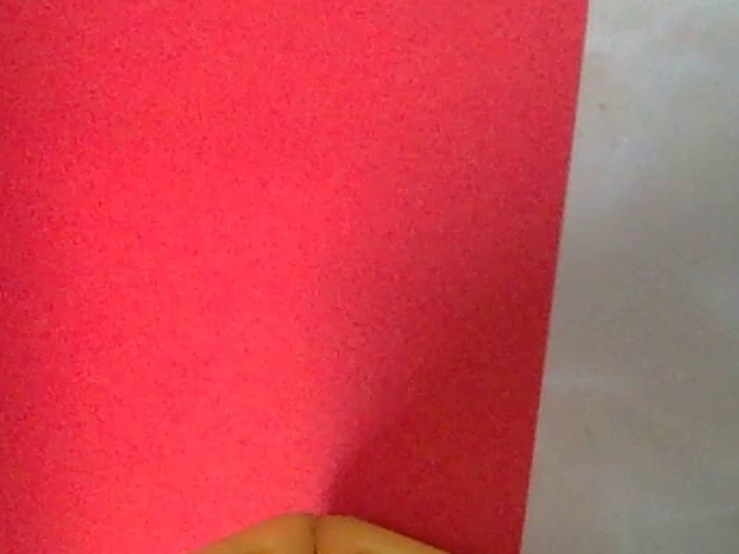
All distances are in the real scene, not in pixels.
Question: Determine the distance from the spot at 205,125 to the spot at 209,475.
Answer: about 40 millimeters

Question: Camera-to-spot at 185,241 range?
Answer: about 93 millimeters

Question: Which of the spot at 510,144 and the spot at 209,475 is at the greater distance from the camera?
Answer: the spot at 209,475

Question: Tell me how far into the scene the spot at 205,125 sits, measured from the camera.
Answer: about 89 millimeters

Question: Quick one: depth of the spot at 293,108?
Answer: about 85 millimeters

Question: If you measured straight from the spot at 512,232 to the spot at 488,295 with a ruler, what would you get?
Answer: about 6 millimeters

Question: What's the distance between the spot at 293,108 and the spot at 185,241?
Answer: about 20 millimeters

